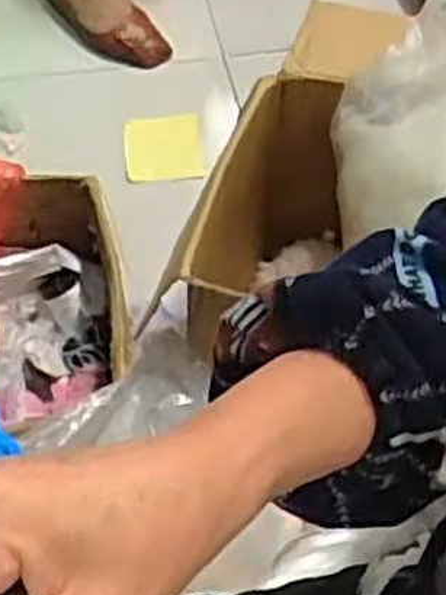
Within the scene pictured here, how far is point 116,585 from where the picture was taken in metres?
0.28

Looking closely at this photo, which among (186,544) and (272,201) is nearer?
(186,544)

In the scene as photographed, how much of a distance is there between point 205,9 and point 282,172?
536mm

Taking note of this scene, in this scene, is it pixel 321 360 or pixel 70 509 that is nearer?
pixel 70 509

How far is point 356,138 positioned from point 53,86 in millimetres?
599

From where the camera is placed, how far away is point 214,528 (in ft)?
0.98

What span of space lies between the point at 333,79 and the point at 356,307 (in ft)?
2.02

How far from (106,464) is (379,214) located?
0.55m

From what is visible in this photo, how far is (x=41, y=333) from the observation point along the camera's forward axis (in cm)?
89.1

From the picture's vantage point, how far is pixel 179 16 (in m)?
1.41

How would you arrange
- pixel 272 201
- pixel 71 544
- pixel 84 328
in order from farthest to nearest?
pixel 272 201, pixel 84 328, pixel 71 544

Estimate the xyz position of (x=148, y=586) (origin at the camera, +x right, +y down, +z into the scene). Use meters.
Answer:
(-0.022, 0.086, 0.283)

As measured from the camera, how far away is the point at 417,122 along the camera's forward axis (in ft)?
2.71

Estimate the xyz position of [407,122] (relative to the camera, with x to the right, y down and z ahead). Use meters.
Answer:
(0.165, -0.156, 0.837)

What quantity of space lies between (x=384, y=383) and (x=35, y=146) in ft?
3.25

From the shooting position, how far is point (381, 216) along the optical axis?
0.80 meters

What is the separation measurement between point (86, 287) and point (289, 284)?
570mm

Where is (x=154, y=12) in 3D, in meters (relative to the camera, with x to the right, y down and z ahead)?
(-0.099, -0.417, 1.394)

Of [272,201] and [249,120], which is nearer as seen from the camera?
[249,120]

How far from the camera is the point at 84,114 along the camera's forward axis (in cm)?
129.7

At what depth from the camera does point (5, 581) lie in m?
0.27

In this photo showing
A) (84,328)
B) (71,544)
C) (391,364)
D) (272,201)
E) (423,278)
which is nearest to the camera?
(71,544)

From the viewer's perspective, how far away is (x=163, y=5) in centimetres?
140.5
